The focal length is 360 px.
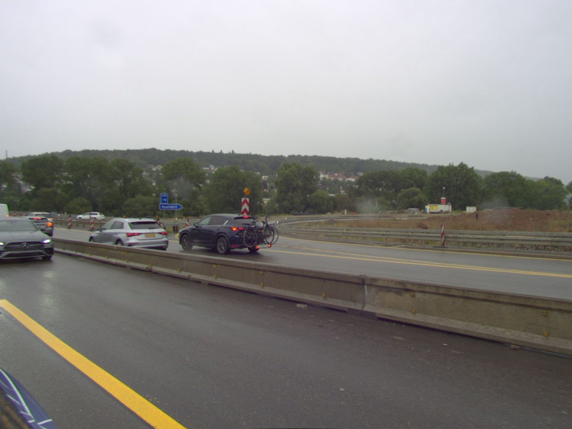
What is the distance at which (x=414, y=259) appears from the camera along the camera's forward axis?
12.6 m

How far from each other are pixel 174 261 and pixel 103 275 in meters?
2.21

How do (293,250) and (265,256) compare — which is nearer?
(265,256)

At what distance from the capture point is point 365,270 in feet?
32.7

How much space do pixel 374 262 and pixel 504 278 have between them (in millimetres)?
4103

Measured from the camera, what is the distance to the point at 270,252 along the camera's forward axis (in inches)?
605

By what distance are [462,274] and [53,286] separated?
386 inches

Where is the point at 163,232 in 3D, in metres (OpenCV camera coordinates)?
(-4.44, 0.64, 13.09)

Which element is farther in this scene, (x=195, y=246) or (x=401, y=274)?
(x=195, y=246)

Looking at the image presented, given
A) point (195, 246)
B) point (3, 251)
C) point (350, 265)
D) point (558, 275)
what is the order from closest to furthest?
1. point (558, 275)
2. point (350, 265)
3. point (3, 251)
4. point (195, 246)

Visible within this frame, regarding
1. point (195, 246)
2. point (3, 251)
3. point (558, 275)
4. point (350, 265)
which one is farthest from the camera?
point (195, 246)

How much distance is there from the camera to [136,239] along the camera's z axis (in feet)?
41.5

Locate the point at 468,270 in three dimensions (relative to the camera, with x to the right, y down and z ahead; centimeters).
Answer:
(512, 154, 980)

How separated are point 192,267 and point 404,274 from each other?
5.37 meters

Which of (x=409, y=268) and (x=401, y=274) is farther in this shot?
(x=409, y=268)

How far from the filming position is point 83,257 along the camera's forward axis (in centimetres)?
1323

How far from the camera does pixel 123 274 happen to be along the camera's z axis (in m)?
10.2

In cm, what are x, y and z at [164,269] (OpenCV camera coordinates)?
(-310, 137, 927)

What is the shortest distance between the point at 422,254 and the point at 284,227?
19.3 ft

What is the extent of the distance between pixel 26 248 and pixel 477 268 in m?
15.1

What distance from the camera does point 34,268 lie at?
11.0m

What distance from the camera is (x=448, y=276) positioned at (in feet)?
29.0

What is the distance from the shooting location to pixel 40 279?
9.01m
